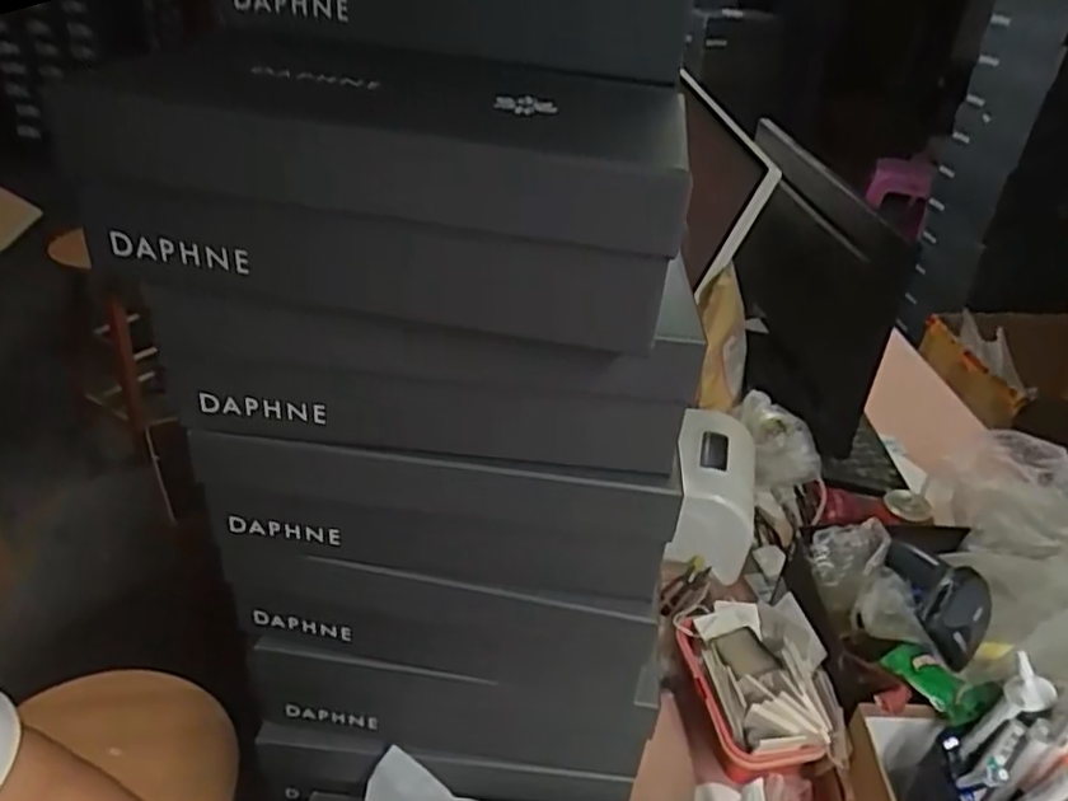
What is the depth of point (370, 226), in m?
0.383
